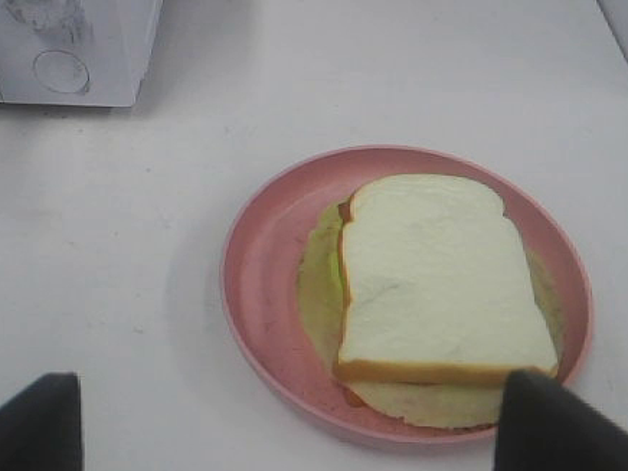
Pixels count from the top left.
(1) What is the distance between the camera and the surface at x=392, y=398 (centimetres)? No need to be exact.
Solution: 37
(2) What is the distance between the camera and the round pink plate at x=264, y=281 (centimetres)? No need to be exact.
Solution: 43
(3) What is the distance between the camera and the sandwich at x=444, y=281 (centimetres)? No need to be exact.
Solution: 38
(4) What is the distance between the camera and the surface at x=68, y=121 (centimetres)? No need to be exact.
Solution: 52
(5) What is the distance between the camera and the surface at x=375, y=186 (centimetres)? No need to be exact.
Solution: 42
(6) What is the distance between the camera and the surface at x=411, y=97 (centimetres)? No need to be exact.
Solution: 56
